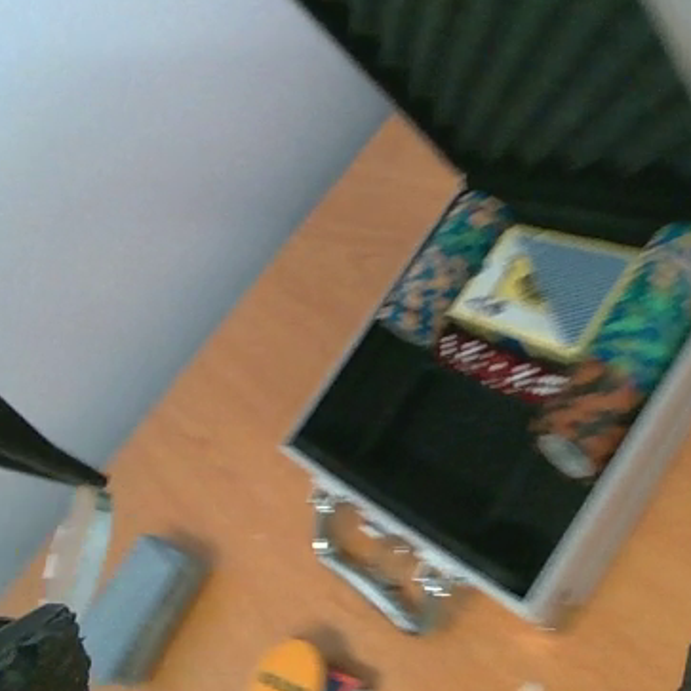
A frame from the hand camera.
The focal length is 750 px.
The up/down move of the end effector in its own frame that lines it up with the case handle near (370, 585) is 7.8 in down.
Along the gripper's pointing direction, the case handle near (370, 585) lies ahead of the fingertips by 9.1 in.
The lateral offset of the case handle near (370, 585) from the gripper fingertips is 0.4 in left.
